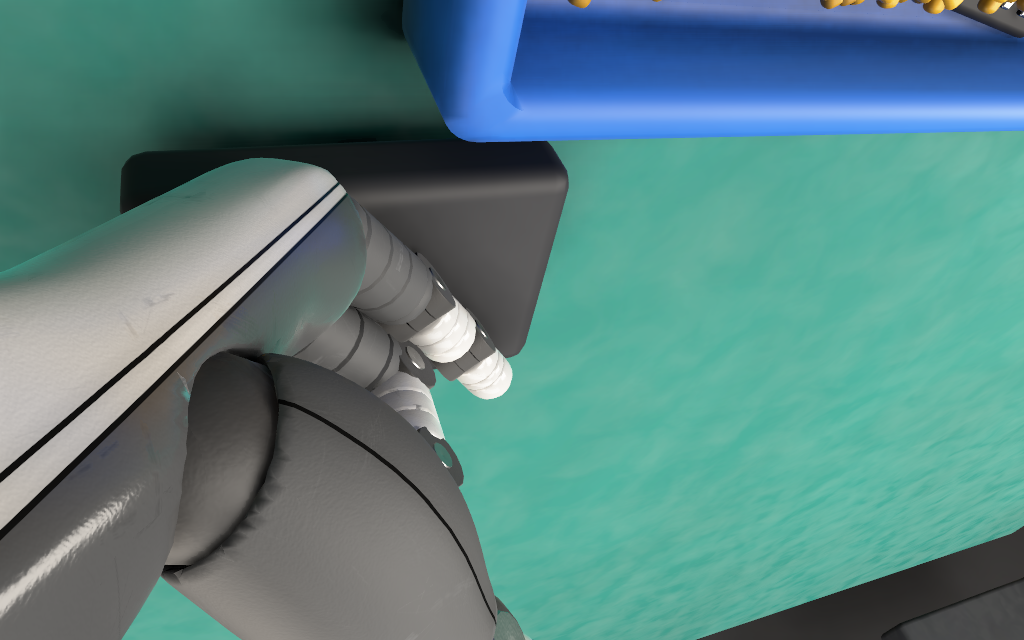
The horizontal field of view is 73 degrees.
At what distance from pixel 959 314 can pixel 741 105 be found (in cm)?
41.7

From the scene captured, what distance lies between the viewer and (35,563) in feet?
0.23

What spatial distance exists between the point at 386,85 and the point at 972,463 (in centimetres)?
93.3

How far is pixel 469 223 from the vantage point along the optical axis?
233 mm

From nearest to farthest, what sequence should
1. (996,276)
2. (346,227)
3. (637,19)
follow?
(346,227)
(637,19)
(996,276)

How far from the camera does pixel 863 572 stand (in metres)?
1.19

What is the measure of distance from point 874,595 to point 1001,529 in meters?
0.57

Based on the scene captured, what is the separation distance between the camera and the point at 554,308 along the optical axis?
0.36 m

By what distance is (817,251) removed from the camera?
39.9 centimetres

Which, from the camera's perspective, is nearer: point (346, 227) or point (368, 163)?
point (346, 227)

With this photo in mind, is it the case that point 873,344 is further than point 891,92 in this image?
Yes

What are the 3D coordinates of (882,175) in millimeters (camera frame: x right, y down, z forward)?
(195, -76, 365)

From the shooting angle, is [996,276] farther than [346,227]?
Yes

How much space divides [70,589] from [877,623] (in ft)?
6.79

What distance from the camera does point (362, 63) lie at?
22.7 centimetres

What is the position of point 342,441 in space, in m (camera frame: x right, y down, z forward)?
(-0.025, 0.018, 0.103)

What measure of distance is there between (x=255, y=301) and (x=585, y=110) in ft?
0.39

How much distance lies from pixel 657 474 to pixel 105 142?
465 mm

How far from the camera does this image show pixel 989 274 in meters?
0.49

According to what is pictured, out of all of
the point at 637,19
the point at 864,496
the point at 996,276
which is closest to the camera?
the point at 637,19

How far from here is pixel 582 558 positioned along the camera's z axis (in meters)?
0.66

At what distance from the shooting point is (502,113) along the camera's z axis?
0.19 meters

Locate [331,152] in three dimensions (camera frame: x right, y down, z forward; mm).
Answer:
(-57, -53, 219)
